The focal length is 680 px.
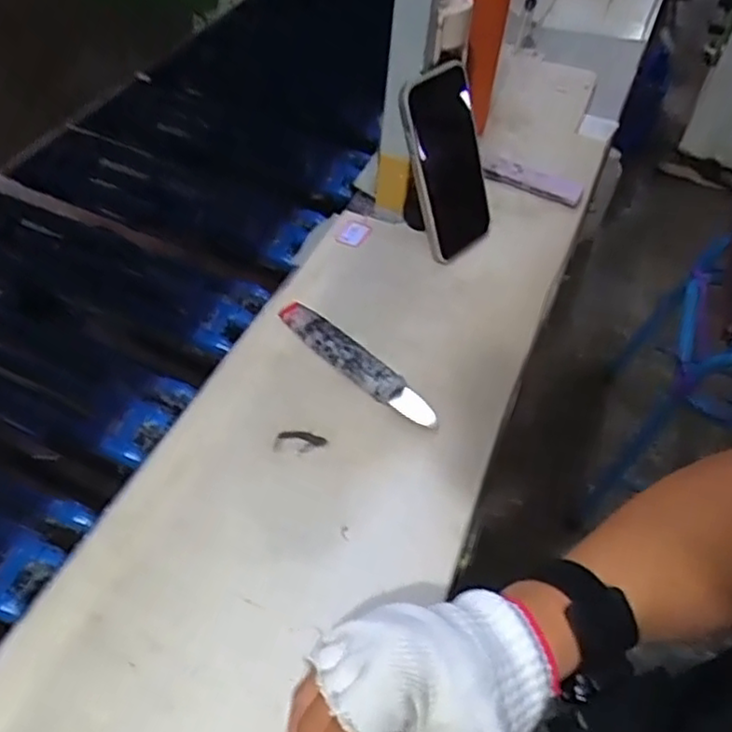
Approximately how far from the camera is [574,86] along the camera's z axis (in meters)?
0.905

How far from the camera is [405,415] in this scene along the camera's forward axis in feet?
1.704

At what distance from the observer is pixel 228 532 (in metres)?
0.456

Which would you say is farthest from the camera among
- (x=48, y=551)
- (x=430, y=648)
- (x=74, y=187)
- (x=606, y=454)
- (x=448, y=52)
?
(x=606, y=454)

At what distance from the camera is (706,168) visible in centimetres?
203.5

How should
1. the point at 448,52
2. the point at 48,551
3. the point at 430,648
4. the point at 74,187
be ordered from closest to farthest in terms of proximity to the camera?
the point at 430,648
the point at 48,551
the point at 448,52
the point at 74,187

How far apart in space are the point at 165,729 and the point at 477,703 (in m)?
0.182

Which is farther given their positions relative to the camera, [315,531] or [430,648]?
[315,531]

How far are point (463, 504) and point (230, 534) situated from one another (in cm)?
16.0

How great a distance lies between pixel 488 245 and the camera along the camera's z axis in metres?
0.659

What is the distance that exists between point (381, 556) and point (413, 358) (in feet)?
0.565

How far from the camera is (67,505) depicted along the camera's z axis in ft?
1.751

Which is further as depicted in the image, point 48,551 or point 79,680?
point 48,551

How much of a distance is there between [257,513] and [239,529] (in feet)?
0.056

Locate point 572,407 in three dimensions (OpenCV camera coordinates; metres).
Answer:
(0.433, 0.086, 1.442)

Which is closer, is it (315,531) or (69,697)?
(69,697)

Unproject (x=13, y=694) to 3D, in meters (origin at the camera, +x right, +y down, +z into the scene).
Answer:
(-0.199, 0.185, 0.384)

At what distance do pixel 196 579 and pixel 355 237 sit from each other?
1.188 ft

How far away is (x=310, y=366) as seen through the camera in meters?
0.552

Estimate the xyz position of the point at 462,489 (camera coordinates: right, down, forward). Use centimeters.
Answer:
(6.8, 8.7, 48.6)

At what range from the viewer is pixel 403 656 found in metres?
0.313

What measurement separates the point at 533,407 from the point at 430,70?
0.977 meters

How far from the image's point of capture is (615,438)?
1.429 meters
